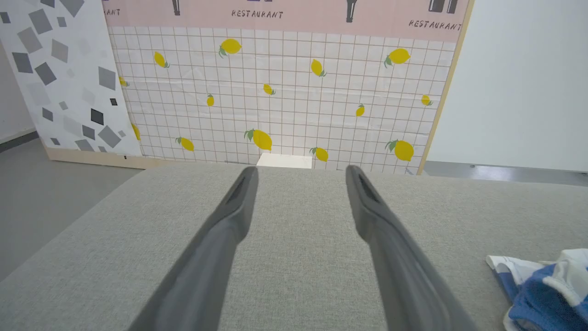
1. does pixel column 463, row 172 sit closer to the lens than the lemon-patterned wall panel at pixel column 284, row 83 does
Nope.
2. does pixel column 110, row 317 sit closer to the lens than pixel column 251, row 136 does
Yep.
3. does pixel column 127, row 94 sit closer to the lens than pixel column 412, row 194 does
Nope.
4. does pixel column 294, row 299 sit closer to the lens than pixel column 388, row 15 does
Yep.
5. How long would a straight line from pixel column 294, row 299 to the lemon-patterned wall panel at pixel column 284, row 83 be? Give it in centimetres. Leave out the unit.
73.8
6. Not the pixel distance, the real one: how far is pixel column 110, row 317 from pixel column 127, row 94? Give it in centimetres. Leave out the unit.
95.3
